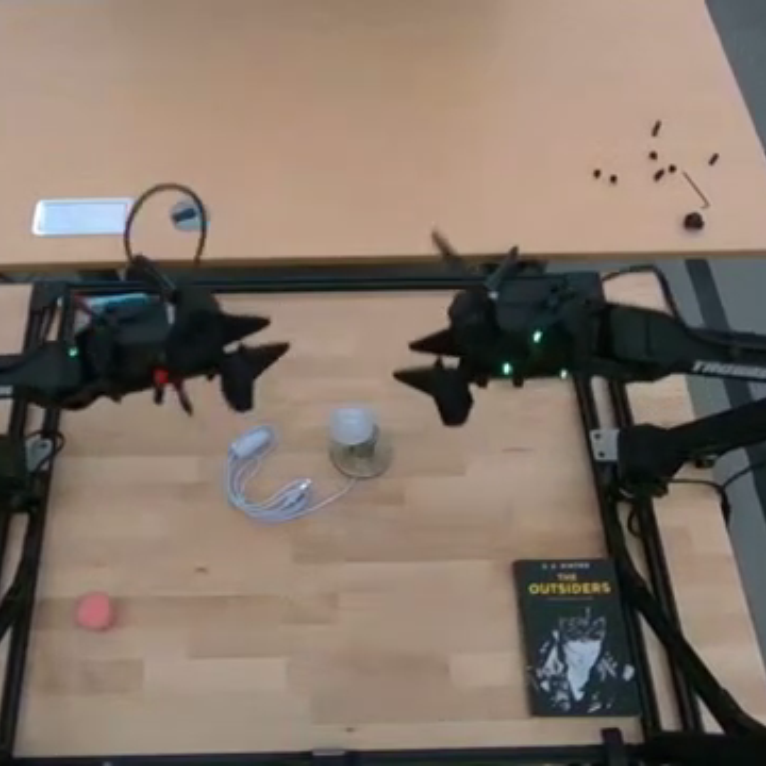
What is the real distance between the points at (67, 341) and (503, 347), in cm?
47.8
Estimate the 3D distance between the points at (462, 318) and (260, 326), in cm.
27.3
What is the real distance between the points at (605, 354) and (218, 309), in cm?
41.2
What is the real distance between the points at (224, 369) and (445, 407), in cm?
24.7
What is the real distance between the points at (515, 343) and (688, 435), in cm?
30.7
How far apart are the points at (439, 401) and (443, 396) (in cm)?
0.9
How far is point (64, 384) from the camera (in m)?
0.727
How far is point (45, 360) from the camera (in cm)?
73.5
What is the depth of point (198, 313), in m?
0.752
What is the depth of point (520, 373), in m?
0.738
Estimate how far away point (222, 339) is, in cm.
86.5
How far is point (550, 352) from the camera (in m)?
0.683
